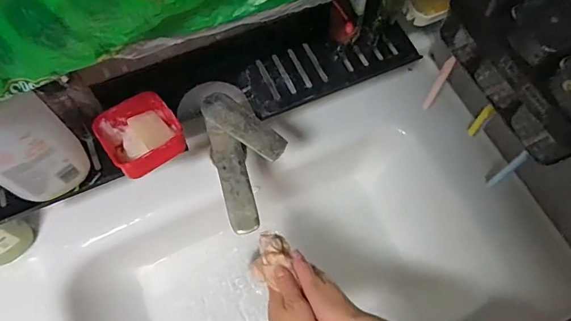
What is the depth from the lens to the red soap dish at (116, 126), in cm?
51.2
